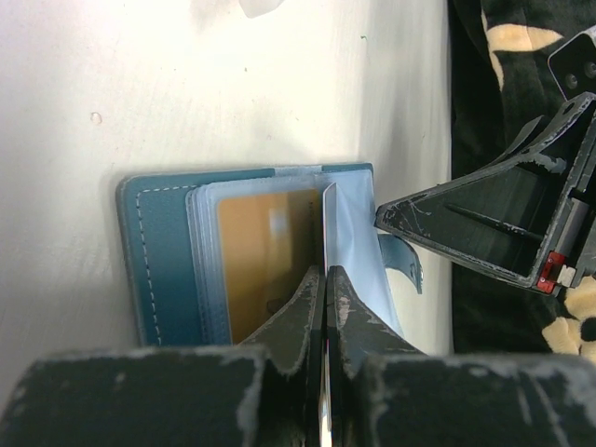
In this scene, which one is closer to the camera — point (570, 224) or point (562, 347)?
point (570, 224)

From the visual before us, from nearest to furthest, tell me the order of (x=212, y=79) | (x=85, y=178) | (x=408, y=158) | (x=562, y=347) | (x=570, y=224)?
(x=85, y=178) → (x=212, y=79) → (x=570, y=224) → (x=408, y=158) → (x=562, y=347)

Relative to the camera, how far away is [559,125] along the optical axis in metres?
0.187

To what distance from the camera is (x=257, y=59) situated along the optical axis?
5.66 inches

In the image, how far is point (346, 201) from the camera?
0.190 m

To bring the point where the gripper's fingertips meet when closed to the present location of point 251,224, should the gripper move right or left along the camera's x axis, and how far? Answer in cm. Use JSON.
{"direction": "left", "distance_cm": 2.5}

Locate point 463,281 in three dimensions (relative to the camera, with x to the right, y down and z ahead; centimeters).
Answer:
(17.9, 6.3, 42.1)

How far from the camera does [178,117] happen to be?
113 millimetres

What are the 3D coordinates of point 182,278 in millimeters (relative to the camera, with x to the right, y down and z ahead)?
(-30, 14, 107)

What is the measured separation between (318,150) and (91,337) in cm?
12.0

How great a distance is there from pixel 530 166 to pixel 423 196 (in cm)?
5.5

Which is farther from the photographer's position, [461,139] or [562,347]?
[461,139]

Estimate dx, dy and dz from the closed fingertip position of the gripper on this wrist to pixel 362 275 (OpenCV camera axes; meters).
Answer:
(0.022, 0.007, 0.052)

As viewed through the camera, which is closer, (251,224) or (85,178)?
(85,178)

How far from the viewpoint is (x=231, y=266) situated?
122 millimetres

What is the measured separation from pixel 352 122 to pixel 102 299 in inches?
6.15

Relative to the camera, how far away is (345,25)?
0.208 m

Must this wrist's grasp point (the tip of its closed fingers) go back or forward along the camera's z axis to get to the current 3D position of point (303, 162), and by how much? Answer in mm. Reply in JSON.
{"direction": "forward", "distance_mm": 21}

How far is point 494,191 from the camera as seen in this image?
0.198 metres

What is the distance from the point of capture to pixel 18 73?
81 mm

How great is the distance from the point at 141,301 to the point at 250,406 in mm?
76

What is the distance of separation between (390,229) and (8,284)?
0.533ft

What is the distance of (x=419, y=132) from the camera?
0.331 m

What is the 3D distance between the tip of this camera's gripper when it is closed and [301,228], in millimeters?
20

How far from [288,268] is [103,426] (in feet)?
0.380

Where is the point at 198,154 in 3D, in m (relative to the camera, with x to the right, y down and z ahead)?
(-0.029, -0.020, 0.120)

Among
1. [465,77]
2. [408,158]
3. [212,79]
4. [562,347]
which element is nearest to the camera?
[212,79]
